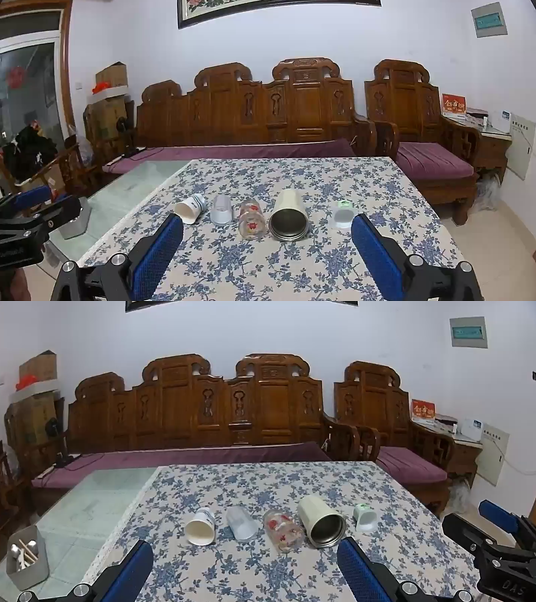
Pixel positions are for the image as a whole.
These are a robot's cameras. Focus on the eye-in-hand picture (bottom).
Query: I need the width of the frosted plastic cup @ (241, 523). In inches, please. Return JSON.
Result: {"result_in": 2.3}
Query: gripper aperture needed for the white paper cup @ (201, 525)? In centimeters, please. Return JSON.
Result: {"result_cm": 7.1}
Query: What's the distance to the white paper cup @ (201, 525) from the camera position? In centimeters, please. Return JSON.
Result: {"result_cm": 51.3}
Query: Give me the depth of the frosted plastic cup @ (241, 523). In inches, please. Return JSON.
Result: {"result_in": 21.5}
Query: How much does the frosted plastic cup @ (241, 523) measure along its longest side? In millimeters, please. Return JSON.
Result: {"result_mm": 90}
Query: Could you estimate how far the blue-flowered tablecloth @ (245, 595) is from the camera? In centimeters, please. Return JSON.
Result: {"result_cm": 39.2}
